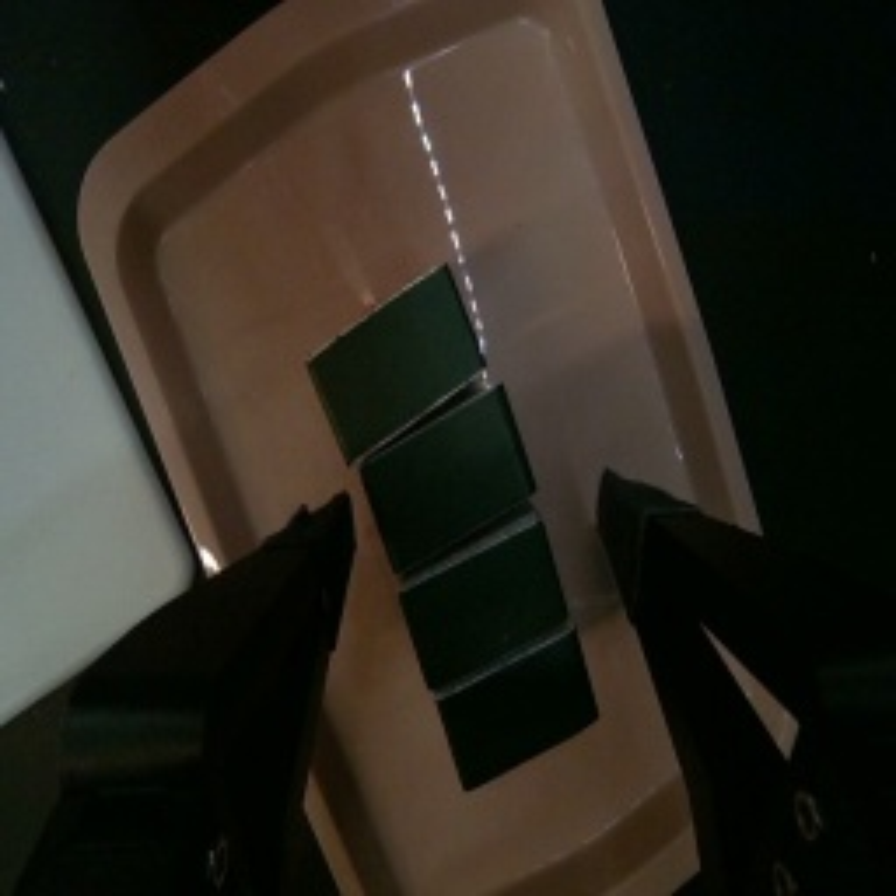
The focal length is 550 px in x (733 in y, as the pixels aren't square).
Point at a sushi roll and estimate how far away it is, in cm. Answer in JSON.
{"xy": [456, 474], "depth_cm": 12.6}
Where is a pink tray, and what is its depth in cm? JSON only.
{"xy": [211, 211], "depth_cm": 16.1}
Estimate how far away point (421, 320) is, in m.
0.126
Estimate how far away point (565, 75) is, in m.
0.162
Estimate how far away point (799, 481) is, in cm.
17.8
